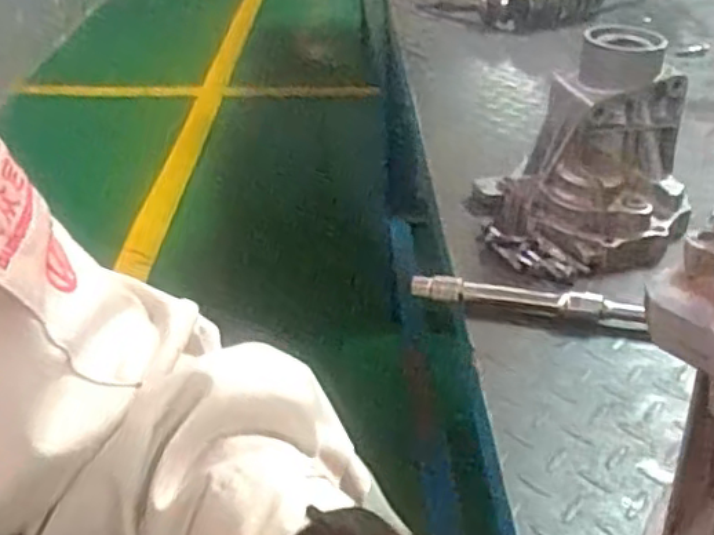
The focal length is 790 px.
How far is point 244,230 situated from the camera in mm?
2368

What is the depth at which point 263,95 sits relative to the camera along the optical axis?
2519 millimetres

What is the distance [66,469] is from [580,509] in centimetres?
27.5

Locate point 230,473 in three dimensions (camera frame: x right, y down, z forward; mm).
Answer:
(-52, 87, 340)

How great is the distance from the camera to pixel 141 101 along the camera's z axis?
8.718 ft

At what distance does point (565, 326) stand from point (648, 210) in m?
0.137

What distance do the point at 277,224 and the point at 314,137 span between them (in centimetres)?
29.7

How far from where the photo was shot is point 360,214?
234.6 centimetres

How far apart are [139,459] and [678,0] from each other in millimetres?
1239

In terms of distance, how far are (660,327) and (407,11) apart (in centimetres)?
106.8

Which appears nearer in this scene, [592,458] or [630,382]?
[592,458]

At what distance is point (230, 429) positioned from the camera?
367 mm

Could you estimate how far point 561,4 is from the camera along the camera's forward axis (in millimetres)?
1195

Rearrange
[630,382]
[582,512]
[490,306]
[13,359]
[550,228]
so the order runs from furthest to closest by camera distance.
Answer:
[550,228]
[490,306]
[630,382]
[582,512]
[13,359]

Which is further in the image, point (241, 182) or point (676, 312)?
point (241, 182)

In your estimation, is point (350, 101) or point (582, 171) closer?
point (582, 171)

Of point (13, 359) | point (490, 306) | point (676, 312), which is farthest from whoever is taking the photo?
point (490, 306)

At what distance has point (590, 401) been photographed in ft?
1.728

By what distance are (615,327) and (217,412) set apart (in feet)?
1.127

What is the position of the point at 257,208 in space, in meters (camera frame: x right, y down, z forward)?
(-0.285, -0.170, 2.385)

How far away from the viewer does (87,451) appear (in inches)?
13.95

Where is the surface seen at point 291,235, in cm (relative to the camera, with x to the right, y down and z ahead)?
(-18.2, -9.2, 232.6)

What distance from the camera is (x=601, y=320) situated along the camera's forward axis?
1.932 ft
